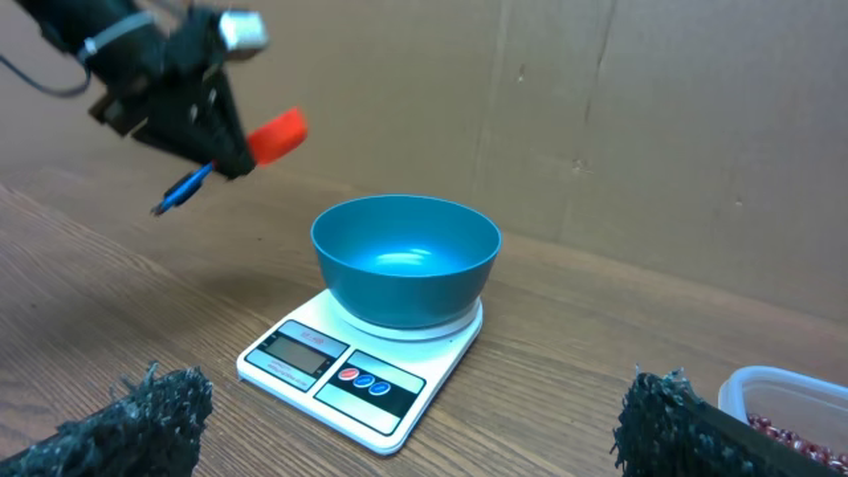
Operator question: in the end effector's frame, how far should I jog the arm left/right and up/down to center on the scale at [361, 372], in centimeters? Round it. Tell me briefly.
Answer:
Move the gripper 5cm left and 16cm down.
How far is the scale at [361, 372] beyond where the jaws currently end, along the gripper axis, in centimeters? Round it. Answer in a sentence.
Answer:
The remaining forward travel before the fingers are even with the scale at [361, 372] is 19cm.
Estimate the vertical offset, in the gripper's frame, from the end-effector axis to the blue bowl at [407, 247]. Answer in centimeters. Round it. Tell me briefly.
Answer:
It's 13cm down.
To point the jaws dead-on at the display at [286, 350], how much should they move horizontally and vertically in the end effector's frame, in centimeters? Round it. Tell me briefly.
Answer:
You'd move 11cm left and 16cm down.
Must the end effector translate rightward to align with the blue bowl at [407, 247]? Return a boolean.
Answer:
false
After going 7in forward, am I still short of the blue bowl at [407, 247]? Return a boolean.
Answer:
true
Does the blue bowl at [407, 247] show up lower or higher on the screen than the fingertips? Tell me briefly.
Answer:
The blue bowl at [407, 247] is higher in the frame.
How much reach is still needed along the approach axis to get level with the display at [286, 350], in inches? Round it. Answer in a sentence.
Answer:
The approach depth from the fingertips to the display at [286, 350] is about 8in.
